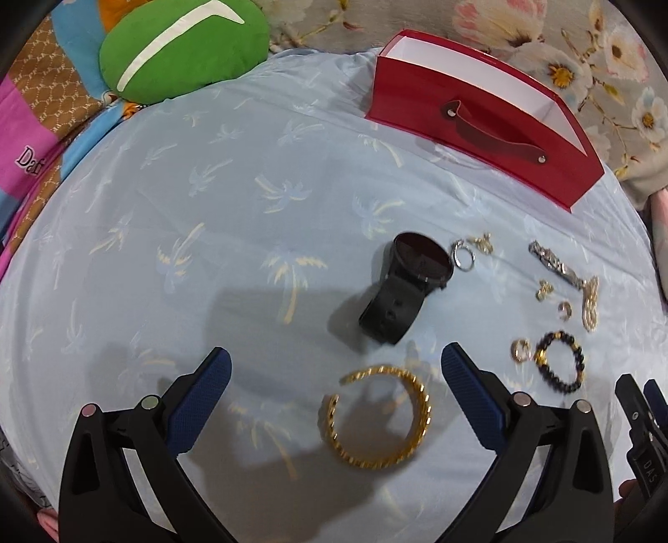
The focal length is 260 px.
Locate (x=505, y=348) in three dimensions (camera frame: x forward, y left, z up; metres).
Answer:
(0.146, -0.121, -0.055)

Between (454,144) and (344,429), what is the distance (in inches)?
12.54

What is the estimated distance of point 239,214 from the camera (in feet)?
0.610

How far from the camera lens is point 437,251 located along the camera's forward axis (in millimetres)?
164

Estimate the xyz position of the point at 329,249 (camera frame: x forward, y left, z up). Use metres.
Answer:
(0.175, 0.003, 0.015)

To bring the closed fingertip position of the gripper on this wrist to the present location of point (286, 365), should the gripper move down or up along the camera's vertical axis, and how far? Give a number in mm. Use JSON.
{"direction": "down", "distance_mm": 18}

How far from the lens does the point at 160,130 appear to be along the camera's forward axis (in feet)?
0.840

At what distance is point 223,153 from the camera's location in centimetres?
22.6

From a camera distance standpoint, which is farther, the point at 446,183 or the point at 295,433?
the point at 446,183

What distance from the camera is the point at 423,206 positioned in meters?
0.205

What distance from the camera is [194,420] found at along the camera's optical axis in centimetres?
6.9

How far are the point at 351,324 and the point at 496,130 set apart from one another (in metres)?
0.272

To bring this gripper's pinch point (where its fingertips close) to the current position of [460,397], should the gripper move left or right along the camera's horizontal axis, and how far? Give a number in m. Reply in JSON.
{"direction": "right", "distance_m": 0.051}

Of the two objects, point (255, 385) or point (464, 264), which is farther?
point (464, 264)

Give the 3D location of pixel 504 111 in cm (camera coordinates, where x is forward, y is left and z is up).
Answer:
(19.5, -18.7, 17.5)

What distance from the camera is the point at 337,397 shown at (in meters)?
0.128

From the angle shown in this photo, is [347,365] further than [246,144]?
No

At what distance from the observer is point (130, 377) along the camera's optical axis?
0.116 meters

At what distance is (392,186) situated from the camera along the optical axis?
212 mm

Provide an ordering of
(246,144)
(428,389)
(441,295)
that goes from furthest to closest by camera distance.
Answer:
(246,144)
(441,295)
(428,389)

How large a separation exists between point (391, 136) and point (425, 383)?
0.838ft

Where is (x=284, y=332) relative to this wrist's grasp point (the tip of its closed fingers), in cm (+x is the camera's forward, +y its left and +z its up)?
(1.4, 2.9, -0.1)

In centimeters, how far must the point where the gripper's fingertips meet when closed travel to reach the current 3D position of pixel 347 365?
2.1

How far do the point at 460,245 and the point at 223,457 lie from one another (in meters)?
0.217

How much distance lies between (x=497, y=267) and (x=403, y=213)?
9.1 cm

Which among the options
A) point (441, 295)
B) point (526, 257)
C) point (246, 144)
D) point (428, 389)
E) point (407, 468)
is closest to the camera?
point (407, 468)
